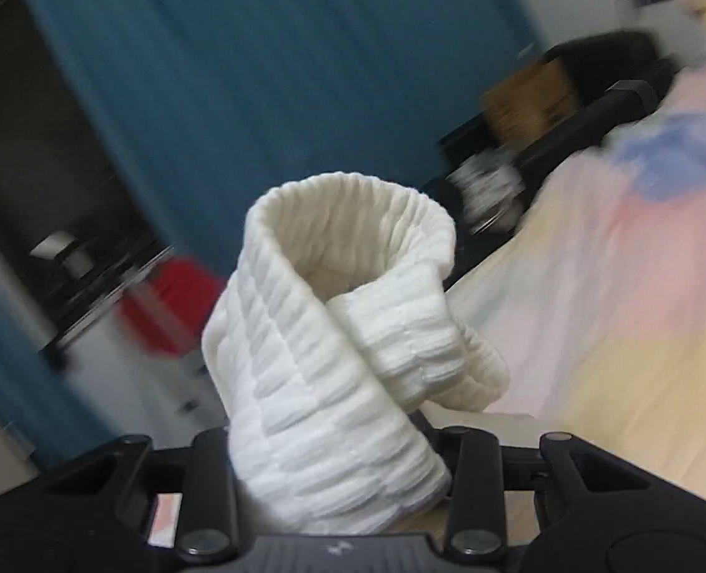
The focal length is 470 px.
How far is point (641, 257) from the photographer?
0.49 m

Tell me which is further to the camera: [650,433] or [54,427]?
[54,427]

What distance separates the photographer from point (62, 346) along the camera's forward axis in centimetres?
167.0

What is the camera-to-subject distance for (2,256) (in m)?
1.59

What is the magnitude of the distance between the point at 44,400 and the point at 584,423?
1.99 m

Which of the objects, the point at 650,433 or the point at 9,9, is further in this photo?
the point at 9,9

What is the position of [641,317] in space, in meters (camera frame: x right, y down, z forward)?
(0.312, 0.030, 0.436)

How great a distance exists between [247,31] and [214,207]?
2.013 feet

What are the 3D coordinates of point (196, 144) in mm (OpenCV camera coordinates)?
(-519, -478, 1454)

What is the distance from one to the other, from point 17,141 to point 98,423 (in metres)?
1.24

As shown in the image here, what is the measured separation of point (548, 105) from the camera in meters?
1.23

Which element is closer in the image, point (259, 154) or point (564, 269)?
point (564, 269)

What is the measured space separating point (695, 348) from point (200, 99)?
1.50 m

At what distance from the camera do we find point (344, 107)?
1.48m

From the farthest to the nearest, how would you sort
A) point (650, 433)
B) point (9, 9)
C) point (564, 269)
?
point (9, 9) → point (564, 269) → point (650, 433)

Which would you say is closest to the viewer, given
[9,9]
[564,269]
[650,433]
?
[650,433]

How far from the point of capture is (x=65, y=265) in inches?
40.04

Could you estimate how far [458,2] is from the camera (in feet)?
4.57

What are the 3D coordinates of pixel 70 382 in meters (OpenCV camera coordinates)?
(-1.214, 0.399, 1.715)

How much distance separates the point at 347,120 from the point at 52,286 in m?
1.38

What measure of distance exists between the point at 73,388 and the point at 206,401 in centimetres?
86.8

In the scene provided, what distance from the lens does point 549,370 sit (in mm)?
462

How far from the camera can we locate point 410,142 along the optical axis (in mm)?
1540
